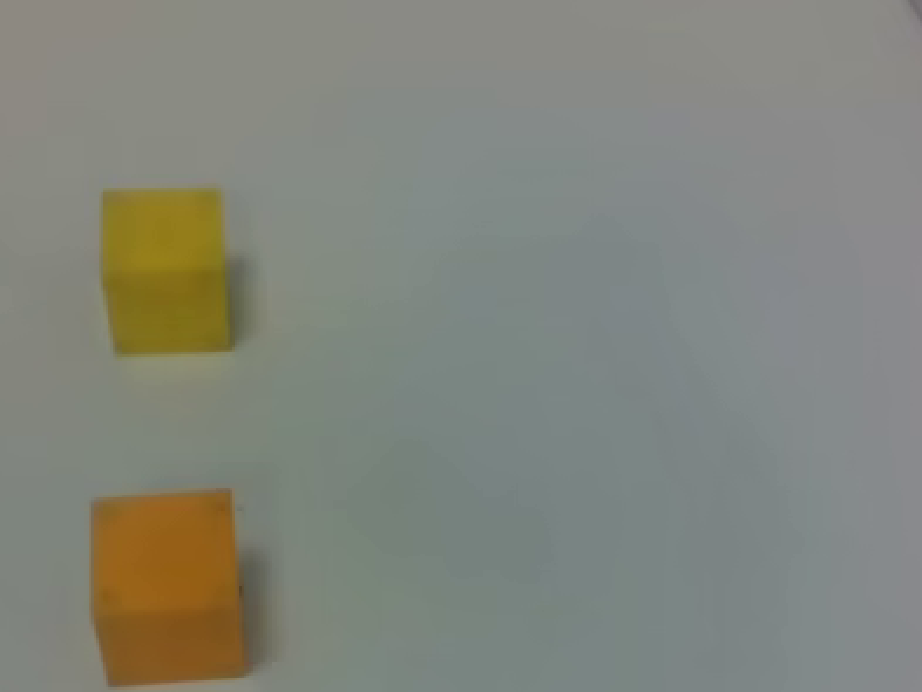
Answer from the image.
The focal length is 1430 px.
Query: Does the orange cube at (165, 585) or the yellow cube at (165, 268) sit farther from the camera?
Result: the yellow cube
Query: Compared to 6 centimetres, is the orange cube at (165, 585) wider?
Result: no
